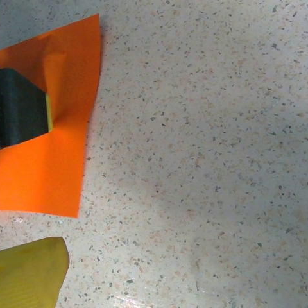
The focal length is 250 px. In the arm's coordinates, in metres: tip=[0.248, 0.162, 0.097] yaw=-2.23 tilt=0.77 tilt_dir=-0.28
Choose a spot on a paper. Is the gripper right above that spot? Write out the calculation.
Paper: pixel (38, 167)
Spot straight below the gripper: (233, 235)
Error right in the image ≈ -0.190 m
Error up in the image ≈ 0.062 m
Image right, in the arm's axes = (cos(yaw), sin(yaw)) = (cos(-2.23), sin(-2.23)) = (-0.612, -0.790)
Image up, in the arm's axes = (-sin(yaw), cos(yaw)) = (0.790, -0.612)
Move = error right × image right + error up × image up = -0.190 × (-0.612, -0.790) + 0.062 × (0.790, -0.612) = (0.165, 0.112) m
Target = tip + move = (0.248, 0.162) + (0.165, 0.112) = (0.413, 0.274) m
Length of the move = √(0.165² + 0.112²) = 0.199 m
Lined up (within 0.02 m)? 0.199 ≥ 0.02, so no
